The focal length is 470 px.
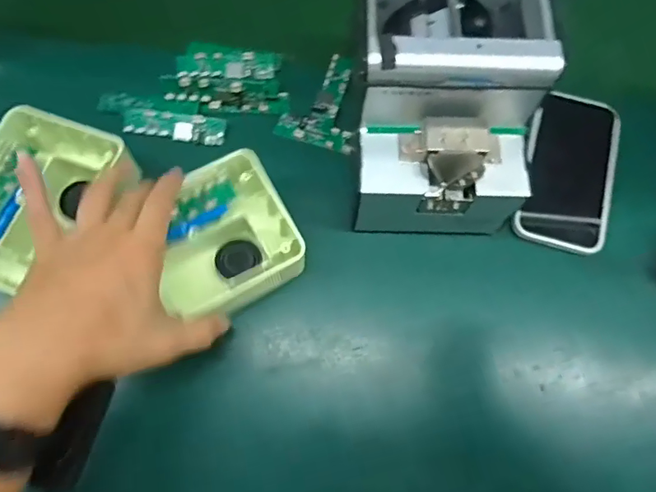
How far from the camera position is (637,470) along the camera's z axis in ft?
1.340

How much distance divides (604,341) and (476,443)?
158 millimetres

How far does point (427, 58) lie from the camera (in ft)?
0.961

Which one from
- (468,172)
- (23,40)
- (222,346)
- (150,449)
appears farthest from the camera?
(23,40)

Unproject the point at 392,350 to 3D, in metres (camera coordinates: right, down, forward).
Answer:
(0.069, 0.113, 0.504)

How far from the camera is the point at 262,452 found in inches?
17.15

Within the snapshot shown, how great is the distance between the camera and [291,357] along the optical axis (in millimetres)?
475

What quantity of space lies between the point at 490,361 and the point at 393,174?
0.261m

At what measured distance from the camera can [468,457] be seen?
470mm

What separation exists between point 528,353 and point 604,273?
107 millimetres

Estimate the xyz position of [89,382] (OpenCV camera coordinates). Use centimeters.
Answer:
(-13.8, 7.9, 27.2)

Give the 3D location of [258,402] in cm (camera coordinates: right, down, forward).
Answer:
(-6.6, 15.0, 45.0)

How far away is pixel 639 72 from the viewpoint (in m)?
0.487

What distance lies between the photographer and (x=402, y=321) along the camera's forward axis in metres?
0.509

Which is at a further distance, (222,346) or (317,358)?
(317,358)

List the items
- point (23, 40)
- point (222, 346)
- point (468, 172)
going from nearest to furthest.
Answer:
1. point (468, 172)
2. point (222, 346)
3. point (23, 40)

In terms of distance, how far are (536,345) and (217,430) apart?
0.321 meters

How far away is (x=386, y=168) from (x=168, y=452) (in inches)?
11.56

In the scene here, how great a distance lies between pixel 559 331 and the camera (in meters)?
0.463

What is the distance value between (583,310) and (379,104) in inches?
11.35

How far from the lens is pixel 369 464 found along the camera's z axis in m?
0.465

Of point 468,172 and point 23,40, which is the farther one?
point 23,40

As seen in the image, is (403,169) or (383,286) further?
(383,286)
